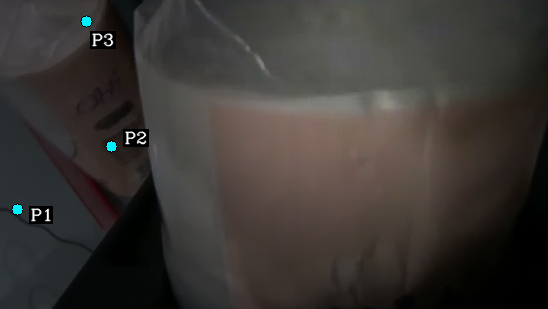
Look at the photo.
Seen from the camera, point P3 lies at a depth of 20 centimetres.
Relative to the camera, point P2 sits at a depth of 27 centimetres.
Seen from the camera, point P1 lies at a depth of 126 centimetres.
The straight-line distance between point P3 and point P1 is 127 centimetres.
